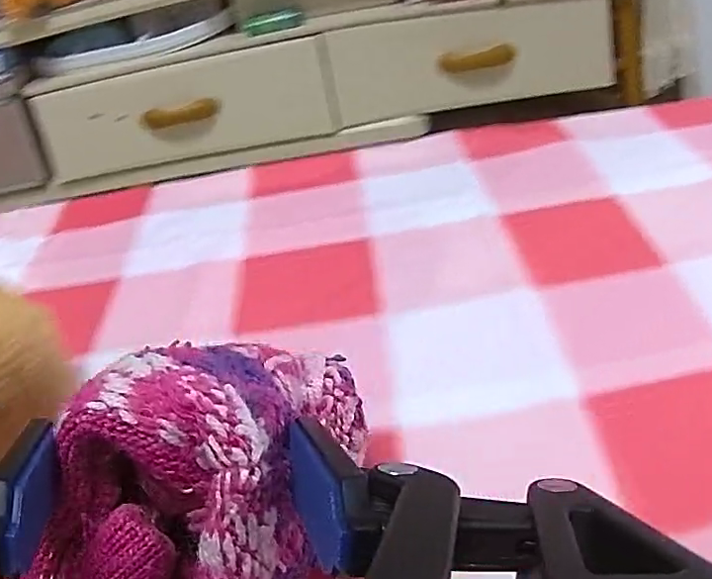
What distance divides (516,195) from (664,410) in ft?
0.48

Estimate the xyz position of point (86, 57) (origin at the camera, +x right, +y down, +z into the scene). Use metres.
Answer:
(-0.482, -0.429, 1.244)

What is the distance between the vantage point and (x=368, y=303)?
0.28 metres

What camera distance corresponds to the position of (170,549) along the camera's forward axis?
124 millimetres

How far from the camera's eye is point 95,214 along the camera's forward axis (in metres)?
0.38

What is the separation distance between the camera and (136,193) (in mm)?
395

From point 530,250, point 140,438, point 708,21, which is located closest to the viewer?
point 140,438

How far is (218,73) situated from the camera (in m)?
1.24

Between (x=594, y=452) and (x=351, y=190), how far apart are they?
7.84 inches

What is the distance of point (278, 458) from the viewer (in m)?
0.13

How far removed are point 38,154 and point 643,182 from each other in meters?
1.23

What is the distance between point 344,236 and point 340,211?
23 millimetres

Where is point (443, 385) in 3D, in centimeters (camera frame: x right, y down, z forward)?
(2.9, 3.0, 23.6)

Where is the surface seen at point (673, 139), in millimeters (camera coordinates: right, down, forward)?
(172, -75, 359)

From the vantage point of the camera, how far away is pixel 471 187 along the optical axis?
1.130 ft

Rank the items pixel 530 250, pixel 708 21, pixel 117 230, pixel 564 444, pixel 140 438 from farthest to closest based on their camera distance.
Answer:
pixel 708 21, pixel 117 230, pixel 530 250, pixel 564 444, pixel 140 438

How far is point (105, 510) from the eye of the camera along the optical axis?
0.12m

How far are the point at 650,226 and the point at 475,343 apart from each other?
106mm

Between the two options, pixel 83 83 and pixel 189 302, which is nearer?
pixel 189 302

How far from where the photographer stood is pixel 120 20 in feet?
4.12

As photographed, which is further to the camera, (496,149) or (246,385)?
(496,149)

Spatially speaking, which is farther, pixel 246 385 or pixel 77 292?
pixel 77 292

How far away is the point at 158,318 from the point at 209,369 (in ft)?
0.53
